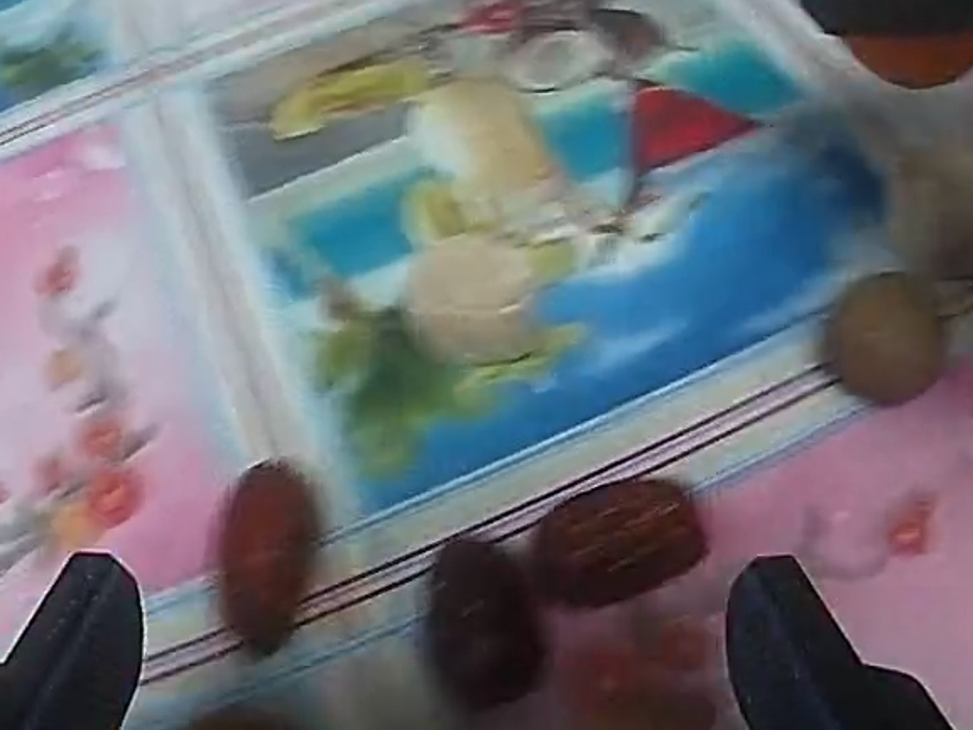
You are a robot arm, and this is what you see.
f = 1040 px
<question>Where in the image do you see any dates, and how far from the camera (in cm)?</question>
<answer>482,637, 14.6 cm</answer>
